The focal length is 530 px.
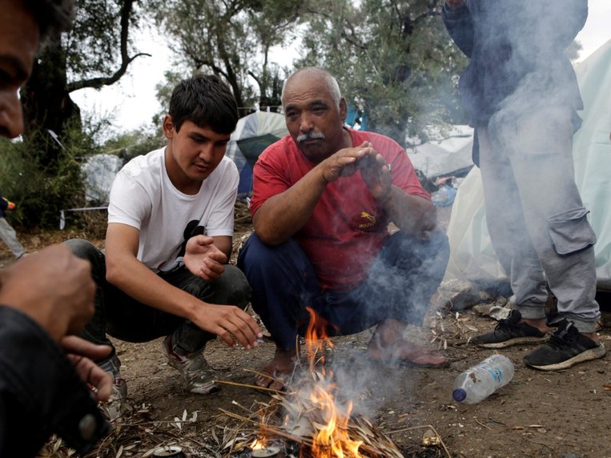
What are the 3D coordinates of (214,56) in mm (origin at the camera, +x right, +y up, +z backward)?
(-3593, 6797, -20837)

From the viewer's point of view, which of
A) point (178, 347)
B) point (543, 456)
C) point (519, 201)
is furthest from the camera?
point (519, 201)

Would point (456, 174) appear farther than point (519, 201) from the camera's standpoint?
Yes

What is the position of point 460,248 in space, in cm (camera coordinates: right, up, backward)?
(152, -19, -516)

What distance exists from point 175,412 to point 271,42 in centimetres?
2005

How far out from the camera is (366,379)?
10.7 feet

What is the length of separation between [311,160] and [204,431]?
69.8 inches

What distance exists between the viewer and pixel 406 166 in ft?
11.6

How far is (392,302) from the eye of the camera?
138 inches

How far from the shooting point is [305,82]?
3.32m

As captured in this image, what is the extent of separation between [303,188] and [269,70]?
19.5 metres

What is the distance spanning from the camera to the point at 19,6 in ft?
4.04

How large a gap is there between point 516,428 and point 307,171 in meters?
1.92

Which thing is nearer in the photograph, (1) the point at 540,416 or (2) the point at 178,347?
(1) the point at 540,416

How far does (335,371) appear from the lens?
133 inches

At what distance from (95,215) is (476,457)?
35.9 ft

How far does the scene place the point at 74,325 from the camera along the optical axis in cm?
118

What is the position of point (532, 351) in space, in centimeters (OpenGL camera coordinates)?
(142, -77, -329)

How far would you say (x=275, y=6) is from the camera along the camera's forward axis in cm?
1656

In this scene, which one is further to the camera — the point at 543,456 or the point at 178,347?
the point at 178,347

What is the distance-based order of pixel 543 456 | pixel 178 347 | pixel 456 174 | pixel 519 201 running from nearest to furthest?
pixel 543 456 < pixel 178 347 < pixel 519 201 < pixel 456 174

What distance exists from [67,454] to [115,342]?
7.65 ft

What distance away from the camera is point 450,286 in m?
5.10
